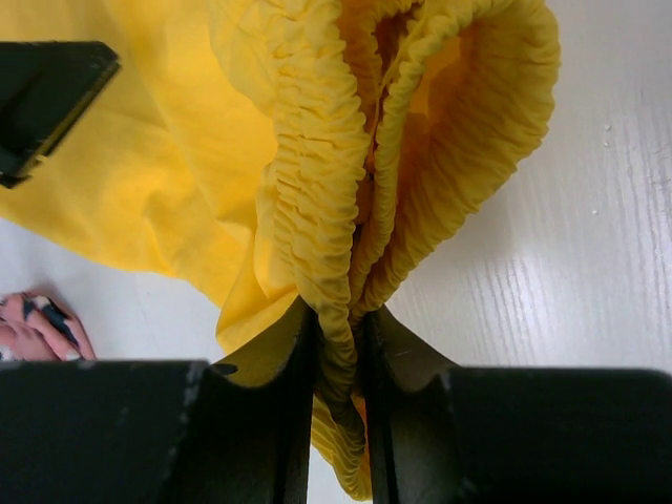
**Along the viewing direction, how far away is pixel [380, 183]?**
12.4 cm, roughly.

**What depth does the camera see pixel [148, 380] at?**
The depth is 3.7 cm.

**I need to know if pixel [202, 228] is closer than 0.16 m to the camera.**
nope

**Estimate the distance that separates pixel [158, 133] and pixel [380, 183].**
It comes to 22.8 cm.

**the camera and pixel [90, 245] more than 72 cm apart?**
nope

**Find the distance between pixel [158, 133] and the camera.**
About 29.4 cm.

